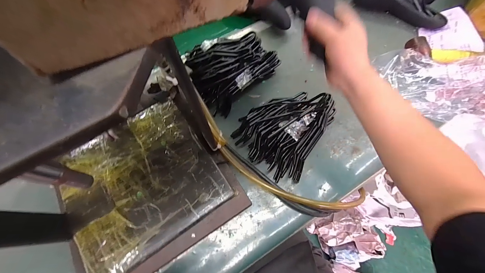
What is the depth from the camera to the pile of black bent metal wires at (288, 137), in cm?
46.1
